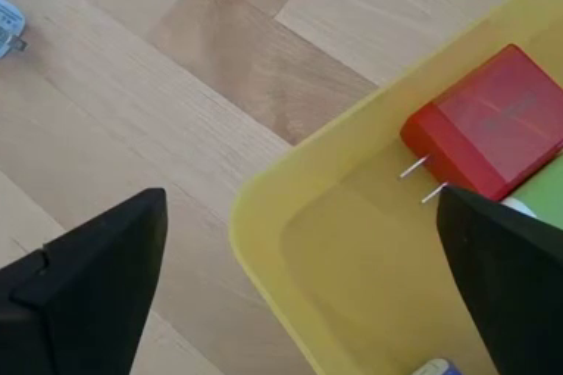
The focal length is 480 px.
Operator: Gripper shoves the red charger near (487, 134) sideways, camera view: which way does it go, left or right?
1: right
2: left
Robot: 1: right
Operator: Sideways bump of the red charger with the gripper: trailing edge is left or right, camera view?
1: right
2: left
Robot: 2: left
